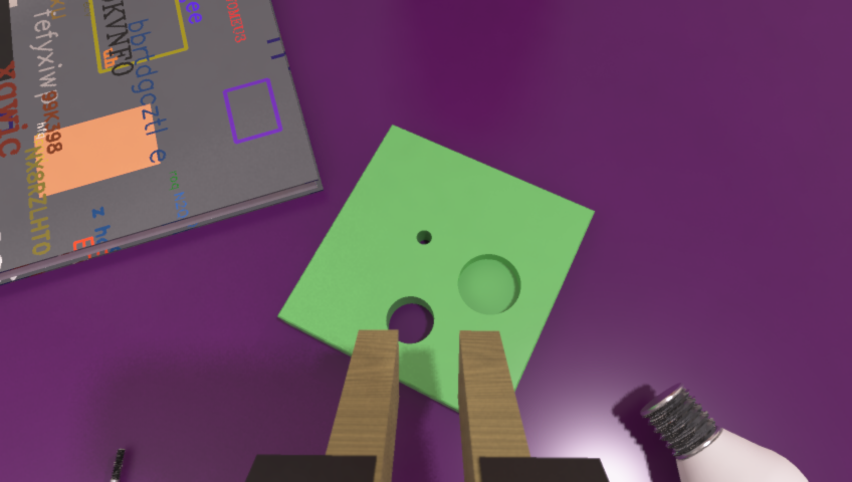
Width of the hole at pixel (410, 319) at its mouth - 1.7 cm
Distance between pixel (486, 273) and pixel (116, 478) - 14.3 cm
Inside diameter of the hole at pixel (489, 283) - 2.2 cm
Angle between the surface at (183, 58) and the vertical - 90°
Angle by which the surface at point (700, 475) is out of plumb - 36°
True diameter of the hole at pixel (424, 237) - 0.6 cm
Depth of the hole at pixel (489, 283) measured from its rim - 0.6 cm
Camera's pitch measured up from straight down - 20°
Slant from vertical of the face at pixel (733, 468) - 62°
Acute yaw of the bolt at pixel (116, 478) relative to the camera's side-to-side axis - 87°
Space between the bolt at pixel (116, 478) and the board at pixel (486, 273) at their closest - 6.6 cm
